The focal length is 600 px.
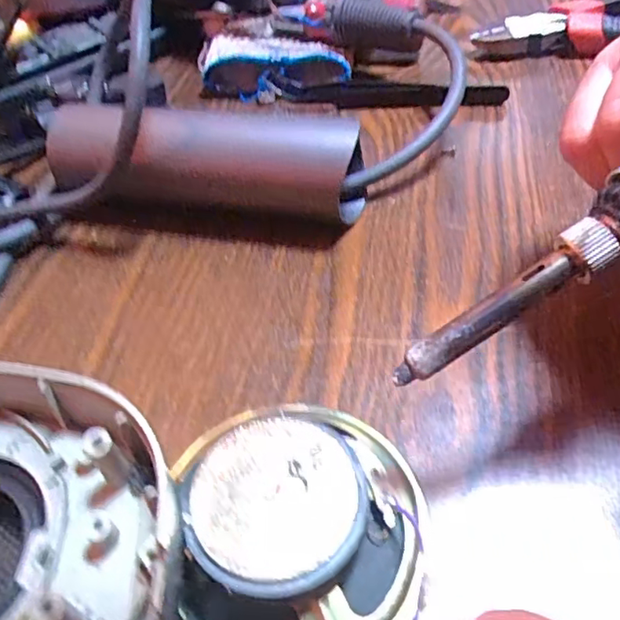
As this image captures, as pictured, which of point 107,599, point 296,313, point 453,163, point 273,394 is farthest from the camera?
point 453,163

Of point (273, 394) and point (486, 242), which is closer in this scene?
point (273, 394)

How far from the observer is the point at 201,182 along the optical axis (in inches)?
9.35

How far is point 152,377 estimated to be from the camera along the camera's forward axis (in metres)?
0.198

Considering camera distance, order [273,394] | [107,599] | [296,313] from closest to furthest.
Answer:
[107,599] → [273,394] → [296,313]

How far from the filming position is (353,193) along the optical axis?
248 millimetres

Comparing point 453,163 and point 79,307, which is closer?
point 79,307

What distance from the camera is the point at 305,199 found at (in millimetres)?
231

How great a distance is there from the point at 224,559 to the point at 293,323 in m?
0.093

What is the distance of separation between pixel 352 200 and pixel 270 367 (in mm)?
87

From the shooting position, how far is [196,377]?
0.196 meters

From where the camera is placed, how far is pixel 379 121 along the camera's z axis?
0.959ft

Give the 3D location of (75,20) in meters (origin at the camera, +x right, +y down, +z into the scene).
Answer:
(-0.142, -0.175, 0.362)

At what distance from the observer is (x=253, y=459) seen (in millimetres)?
148

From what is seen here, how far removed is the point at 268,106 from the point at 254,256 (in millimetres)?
112

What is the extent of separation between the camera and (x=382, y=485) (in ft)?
0.514

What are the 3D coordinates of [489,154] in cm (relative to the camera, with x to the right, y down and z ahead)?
(8.0, -6.9, 26.7)

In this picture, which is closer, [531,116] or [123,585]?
[123,585]

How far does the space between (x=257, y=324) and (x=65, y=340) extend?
0.223 feet

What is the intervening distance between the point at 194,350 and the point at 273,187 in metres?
0.072

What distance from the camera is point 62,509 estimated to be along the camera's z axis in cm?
14.5

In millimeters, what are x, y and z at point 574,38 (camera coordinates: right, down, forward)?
(137, -141, 310)
